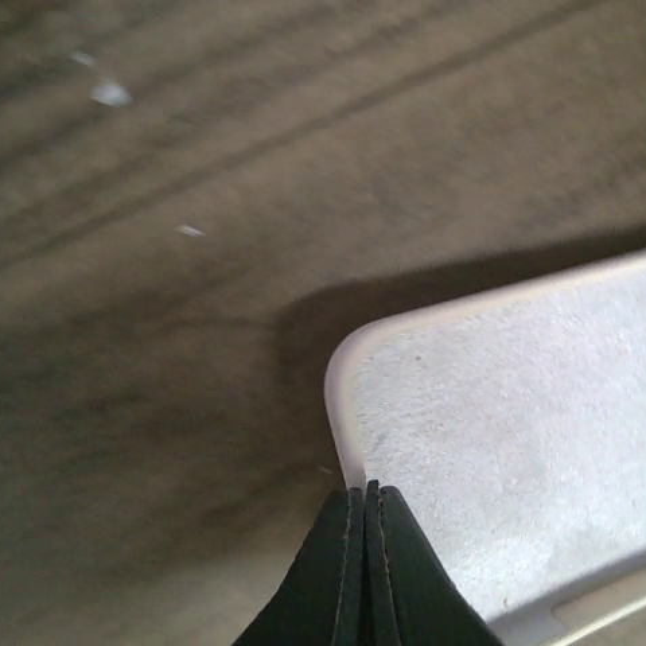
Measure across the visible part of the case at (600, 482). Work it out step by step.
True size ~ 8.5 cm
Edge pixels: (547, 277), (634, 610)
Size in pixels = sqrt((634 - 547)**2 + (610 - 277)**2) = 344 px
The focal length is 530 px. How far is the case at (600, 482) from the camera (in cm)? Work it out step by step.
Depth = focal length * true size / size in pixels = 530 * 8.5 / 344 = 13.1 cm
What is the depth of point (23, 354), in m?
0.103
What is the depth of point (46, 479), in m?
0.105
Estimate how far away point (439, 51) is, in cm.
11.6
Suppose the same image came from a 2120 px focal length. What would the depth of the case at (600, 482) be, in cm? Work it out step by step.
Depth = focal length * true size / size in pixels = 2120 * 8.5 / 344 = 52.4 cm
